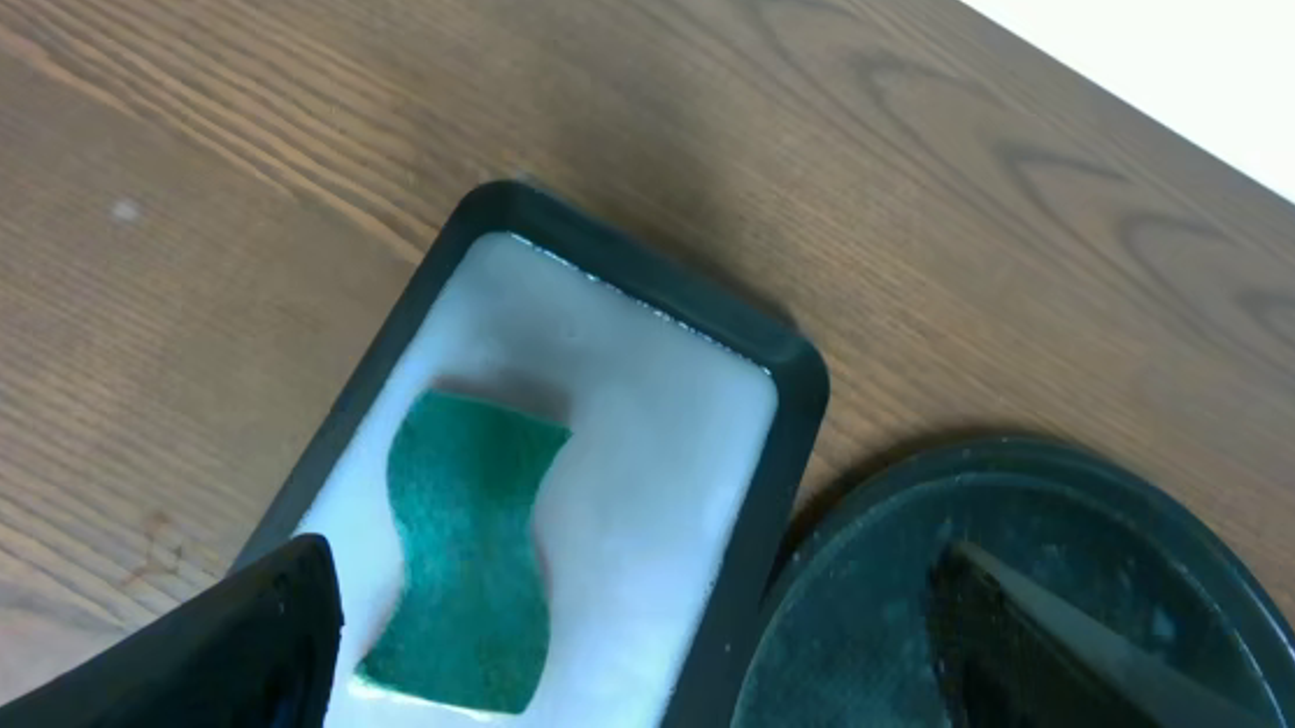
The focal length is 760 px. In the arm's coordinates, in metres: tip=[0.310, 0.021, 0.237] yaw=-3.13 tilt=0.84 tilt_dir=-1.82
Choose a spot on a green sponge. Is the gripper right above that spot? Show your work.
Green sponge: at (454, 657)
Spot straight below the gripper: (467, 580)
Error right in the image: about -0.003 m
Error up in the image: about -0.028 m
Image right, in the arm's axes = (cos(yaw), sin(yaw)) = (cos(-3.13), sin(-3.13)) = (-1.000, -0.012)
Image up, in the arm's axes = (-sin(yaw), cos(yaw)) = (0.012, -1.000)
Move = error right * image right + error up * image up = -0.003 * (-1.000, -0.012) + (-0.028) * (0.012, -1.000) = (0.003, 0.028) m
New position = tip + move = (0.310, 0.021) + (0.003, 0.028) = (0.313, 0.049) m
Length of the move = sqrt(0.003^2 + 0.028^2) = 0.028 m
Lined up (within 0.02 m)? 0.028 >= 0.02, so no
